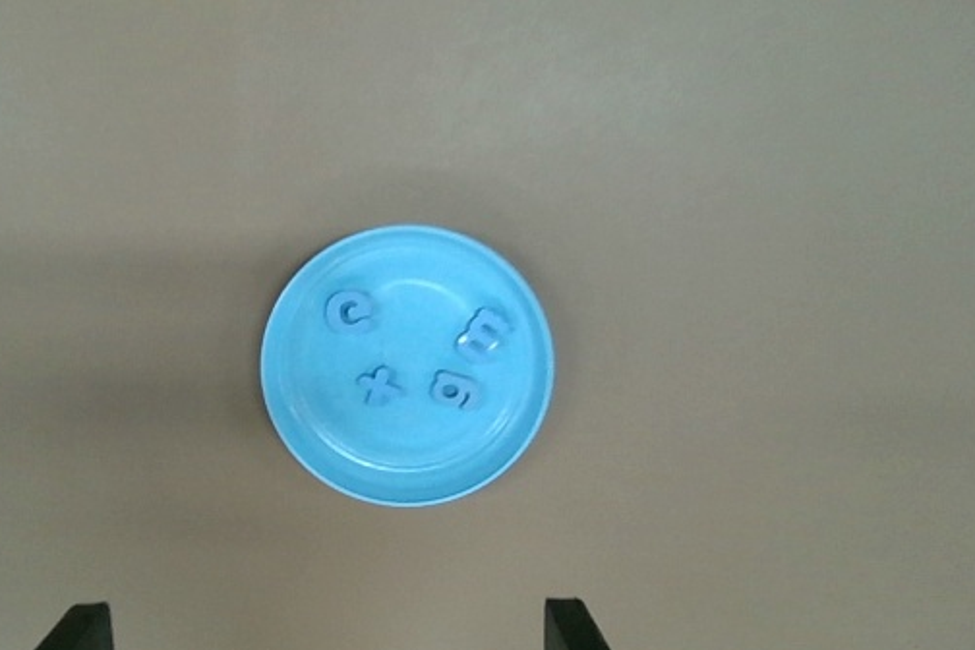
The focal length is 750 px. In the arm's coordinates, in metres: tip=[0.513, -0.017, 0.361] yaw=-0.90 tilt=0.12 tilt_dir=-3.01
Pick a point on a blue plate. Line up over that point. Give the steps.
Blue plate: at (405, 347)
Spot straight below the gripper: (390, 311)
Offset right in the image ~ 0.009 m
Offset up in the image ~ -0.025 m
Image right, in the arm's axes = (cos(yaw), sin(yaw)) = (cos(-0.90), sin(-0.90)) = (0.622, -0.783)
Image up, in the arm's axes = (-sin(yaw), cos(yaw)) = (0.783, 0.622)
Move = offset right * image right + offset up * image up = 0.009 * (0.622, -0.783) + (-0.025) * (0.783, 0.622) = (-0.014, -0.023) m
New position = tip + move = (0.513, -0.017) + (-0.014, -0.023) = (0.499, -0.040) m
Length of the move = sqrt((-0.014)**2 + (-0.023)**2) = 0.027 m
Lined up to begin with (within 0.02 m)? 0.027 >= 0.02, so no
